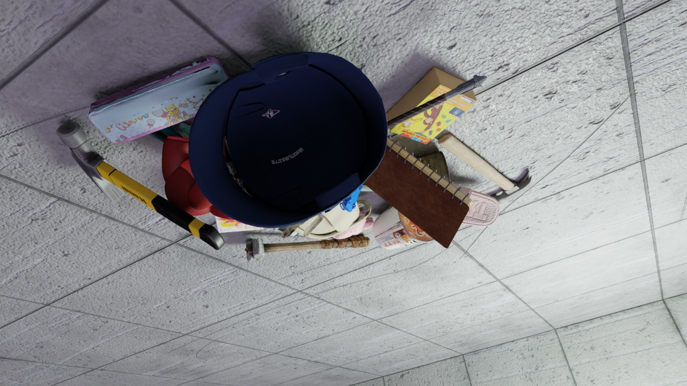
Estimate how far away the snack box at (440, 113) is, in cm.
84.9
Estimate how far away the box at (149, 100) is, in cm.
73.9
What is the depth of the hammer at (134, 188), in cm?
78.3
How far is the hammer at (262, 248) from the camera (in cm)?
121.5
